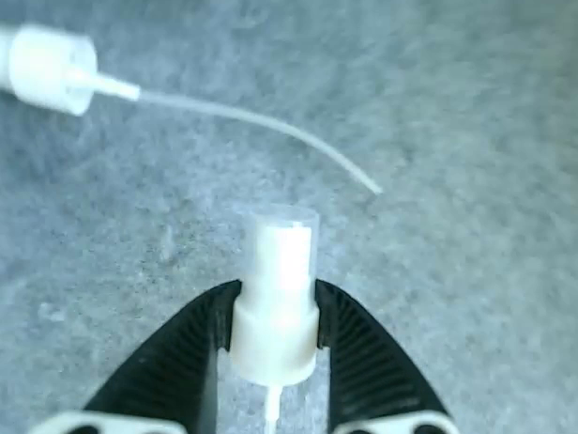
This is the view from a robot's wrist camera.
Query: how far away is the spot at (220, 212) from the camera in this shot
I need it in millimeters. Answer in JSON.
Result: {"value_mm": 166}
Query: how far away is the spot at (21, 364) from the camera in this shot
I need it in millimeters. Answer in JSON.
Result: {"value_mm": 171}
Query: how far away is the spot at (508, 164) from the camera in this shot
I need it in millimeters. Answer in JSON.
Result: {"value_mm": 176}
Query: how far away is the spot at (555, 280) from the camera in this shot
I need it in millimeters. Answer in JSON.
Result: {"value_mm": 194}
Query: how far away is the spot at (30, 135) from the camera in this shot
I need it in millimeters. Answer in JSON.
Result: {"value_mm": 149}
